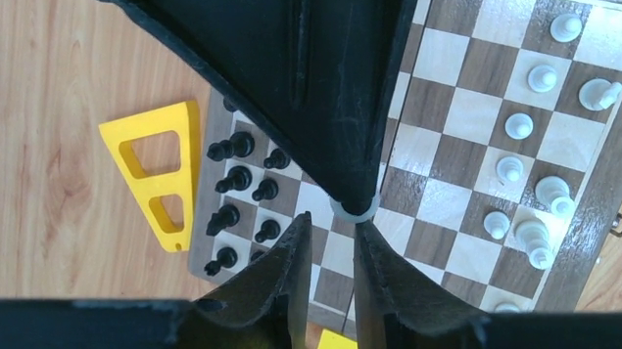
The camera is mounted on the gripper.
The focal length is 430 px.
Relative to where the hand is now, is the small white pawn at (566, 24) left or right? right
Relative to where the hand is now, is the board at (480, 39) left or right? right
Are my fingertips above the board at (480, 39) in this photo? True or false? false
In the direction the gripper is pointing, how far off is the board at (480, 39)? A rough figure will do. 0.14 metres
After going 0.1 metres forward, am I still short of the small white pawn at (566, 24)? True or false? true
